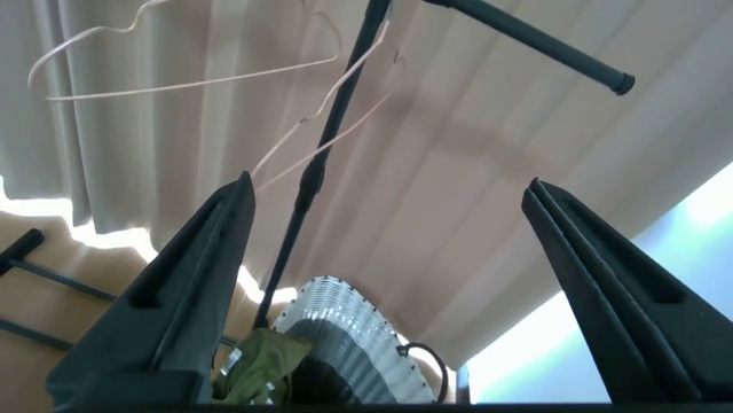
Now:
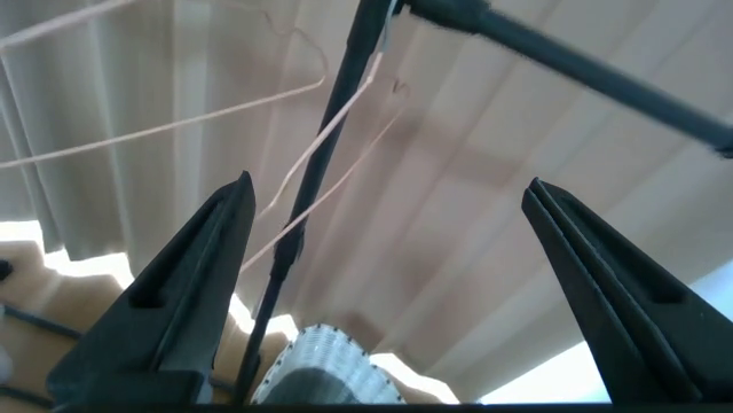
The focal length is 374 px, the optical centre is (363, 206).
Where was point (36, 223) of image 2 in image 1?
[65, 200]
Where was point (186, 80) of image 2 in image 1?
[216, 62]
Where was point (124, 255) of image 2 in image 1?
[144, 230]
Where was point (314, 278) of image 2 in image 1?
[317, 249]
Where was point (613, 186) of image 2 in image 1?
[574, 154]
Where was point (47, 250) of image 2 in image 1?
[75, 224]
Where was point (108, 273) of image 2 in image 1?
[130, 246]
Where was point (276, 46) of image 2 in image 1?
[294, 33]
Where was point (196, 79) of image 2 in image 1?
[225, 61]
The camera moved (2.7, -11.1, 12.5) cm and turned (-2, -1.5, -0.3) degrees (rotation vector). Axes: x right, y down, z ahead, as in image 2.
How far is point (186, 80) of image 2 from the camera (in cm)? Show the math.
Same point in image 1: (216, 62)
Lens distortion: small
Corrected for the turn = (216, 62) rotated by (2, 1.5, 0.3) degrees = (226, 48)
Shift in x = 226 − 186 = 40 px
Pixels from centre = 226 − 363 = -137 px
Depth = (focal length × move right − pixels from centre × move ahead) ÷ shift = (374 × 2.7 − (-137) × 12.5) ÷ 40 = (1009.8 − (-1712.5)) ÷ 40 = 2722.3 ÷ 40 = 68.1 cm
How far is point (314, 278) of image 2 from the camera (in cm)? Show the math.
Same point in image 1: (317, 249)
Lens distortion: small
Corrected for the turn = (317, 249) rotated by (2, 1.5, 0.3) degrees = (327, 236)
Shift in y = 236 − 278 = -42 px
Pixels from centre = 236 − 206 = 30 px
Depth = (focal length × move down − pixels from centre × move ahead) ÷ shift = (374 × (-11.1) − 30 × 12.5) ÷ (-42) = (-4151.4 − 375) ÷ (-42) = -4526.4 ÷ (-42) = 107.8 cm
